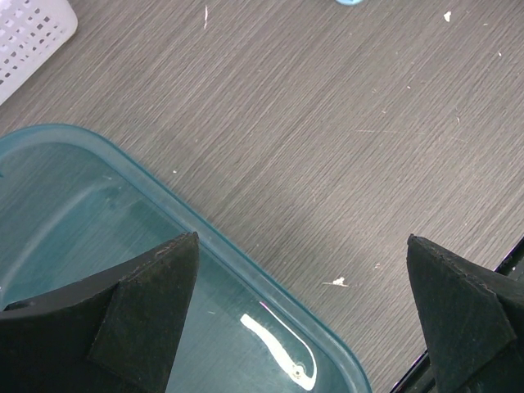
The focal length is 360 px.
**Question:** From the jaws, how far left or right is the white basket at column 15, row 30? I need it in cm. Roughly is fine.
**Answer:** Left 25 centimetres.

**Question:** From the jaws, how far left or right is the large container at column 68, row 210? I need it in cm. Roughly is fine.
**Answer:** Left 23 centimetres.

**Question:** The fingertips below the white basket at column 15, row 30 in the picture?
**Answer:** Yes.

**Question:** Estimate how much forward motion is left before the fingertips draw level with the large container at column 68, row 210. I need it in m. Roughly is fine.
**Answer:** 0.13 metres.

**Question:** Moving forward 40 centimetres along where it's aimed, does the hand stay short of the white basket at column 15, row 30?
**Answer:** No.

